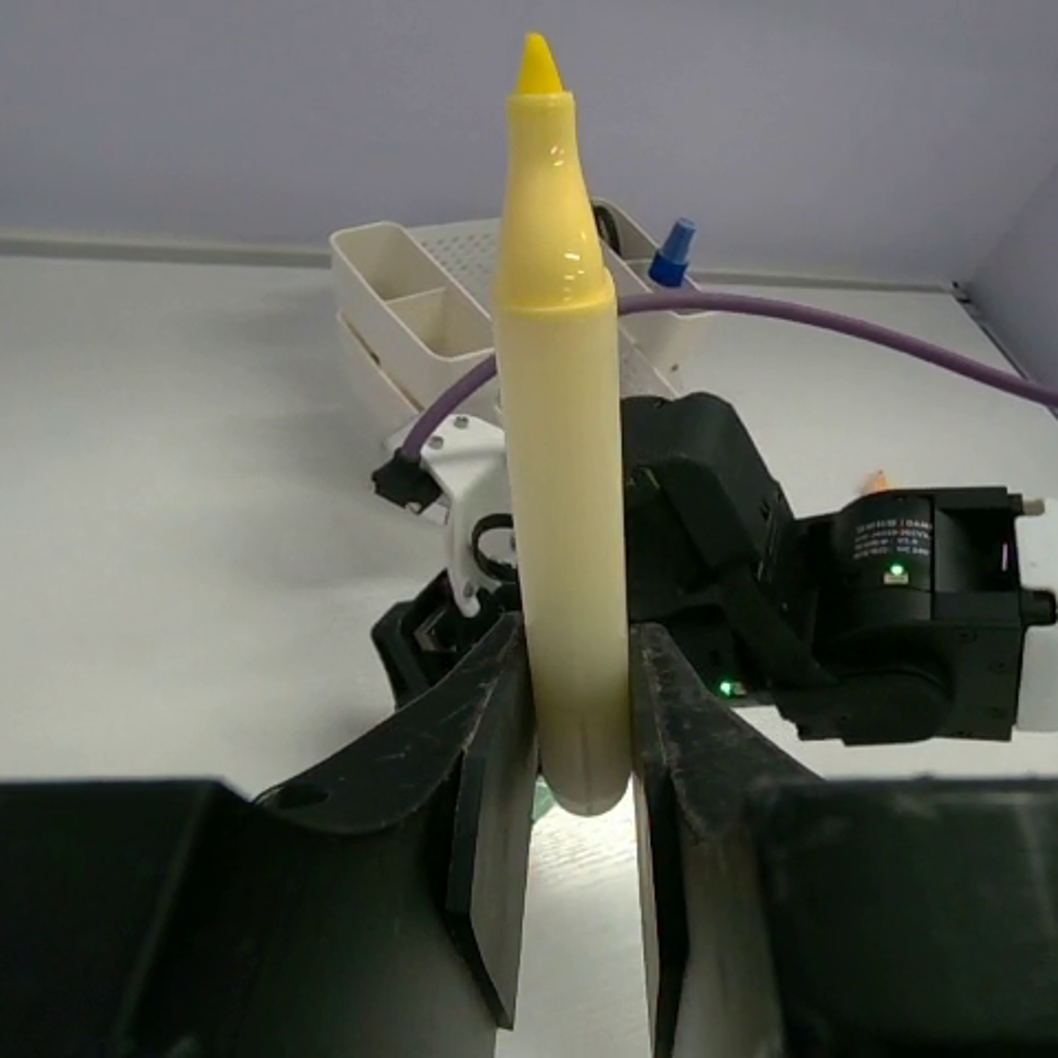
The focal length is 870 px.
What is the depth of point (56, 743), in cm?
38.9
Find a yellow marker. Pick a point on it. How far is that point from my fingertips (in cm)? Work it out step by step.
Where the fingertips would meet: at (585, 635), depth ≈ 14.9 cm
Yellow marker: at (556, 307), depth ≈ 9.2 cm
Ahead = object depth − fingertip depth = 9.2 − 14.9 = -5.7 cm
Right of the fingertips ≈ -0.1 cm
Down from the fingertips ≈ -4.1 cm
Total distance = √(ahead² + right² + down²) = √((-5.7)² + (-0.1)² + (-4.1)²) = 7.0 cm
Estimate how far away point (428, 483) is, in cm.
32.7
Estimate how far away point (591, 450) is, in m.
0.10
